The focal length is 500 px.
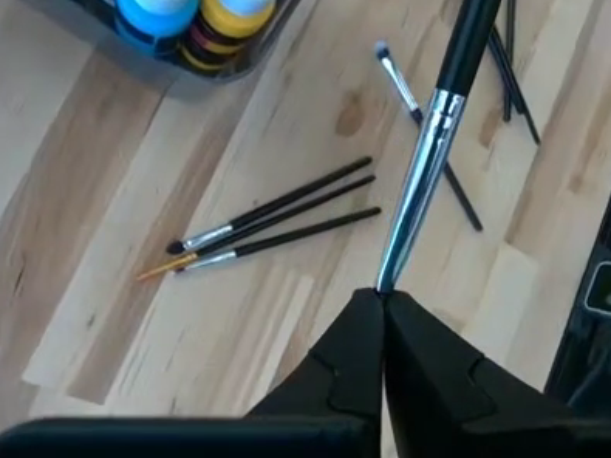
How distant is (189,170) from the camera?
29.6 centimetres

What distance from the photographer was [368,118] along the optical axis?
1.111 ft

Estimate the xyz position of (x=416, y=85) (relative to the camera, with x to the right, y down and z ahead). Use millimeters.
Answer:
(79, -101, 352)

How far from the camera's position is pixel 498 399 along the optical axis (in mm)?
60

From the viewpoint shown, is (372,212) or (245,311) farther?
(372,212)

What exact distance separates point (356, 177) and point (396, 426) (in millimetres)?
262

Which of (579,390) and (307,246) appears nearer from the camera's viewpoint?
(307,246)

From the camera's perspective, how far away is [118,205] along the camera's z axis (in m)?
0.28

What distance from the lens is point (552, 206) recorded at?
1.315 ft

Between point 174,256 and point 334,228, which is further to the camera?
point 334,228

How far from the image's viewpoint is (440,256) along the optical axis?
361 millimetres

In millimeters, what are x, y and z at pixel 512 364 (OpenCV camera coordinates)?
(165, 108, 388)

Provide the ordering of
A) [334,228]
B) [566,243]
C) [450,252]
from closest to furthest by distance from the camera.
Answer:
[334,228], [450,252], [566,243]

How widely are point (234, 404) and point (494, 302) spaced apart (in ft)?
0.69

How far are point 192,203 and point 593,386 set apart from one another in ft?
1.12

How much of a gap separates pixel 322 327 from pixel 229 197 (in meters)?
0.10

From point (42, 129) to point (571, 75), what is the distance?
0.39 m

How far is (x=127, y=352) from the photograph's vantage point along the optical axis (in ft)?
0.94

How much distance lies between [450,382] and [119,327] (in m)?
0.25

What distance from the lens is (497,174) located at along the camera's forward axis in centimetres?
37.9

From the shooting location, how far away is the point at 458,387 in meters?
0.06

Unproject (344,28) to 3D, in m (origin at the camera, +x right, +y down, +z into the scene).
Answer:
(0.026, -0.133, 0.331)

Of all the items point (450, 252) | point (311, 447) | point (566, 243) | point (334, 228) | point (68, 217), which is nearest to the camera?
point (311, 447)
